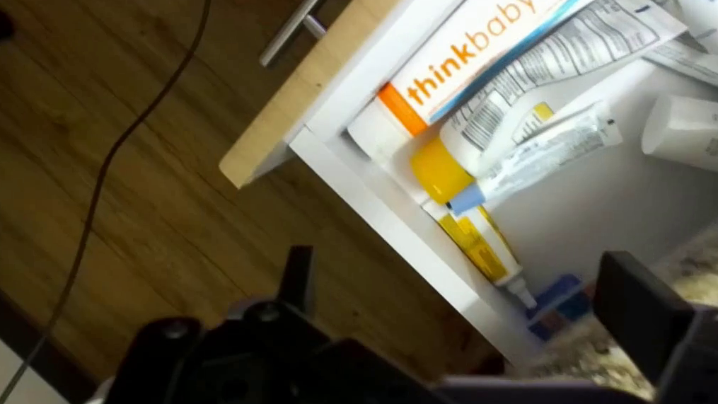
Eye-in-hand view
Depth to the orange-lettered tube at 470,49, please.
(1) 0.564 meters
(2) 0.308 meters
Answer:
(2) 0.308 meters
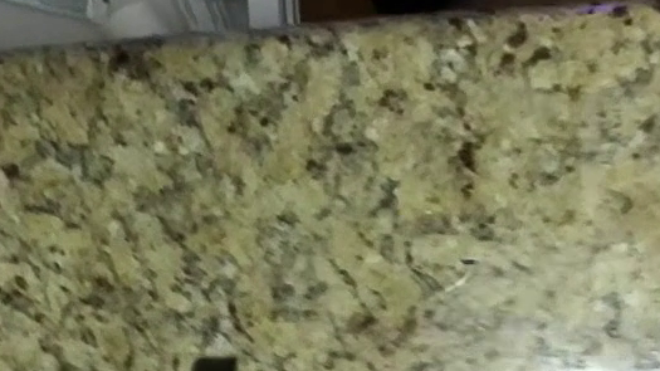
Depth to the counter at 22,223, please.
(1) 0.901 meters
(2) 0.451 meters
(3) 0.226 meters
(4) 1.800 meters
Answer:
(2) 0.451 meters
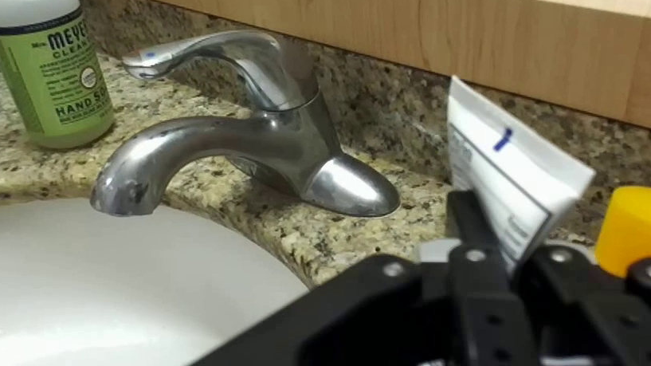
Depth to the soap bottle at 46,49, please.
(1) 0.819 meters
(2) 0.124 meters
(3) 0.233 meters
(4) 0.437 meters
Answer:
(4) 0.437 meters
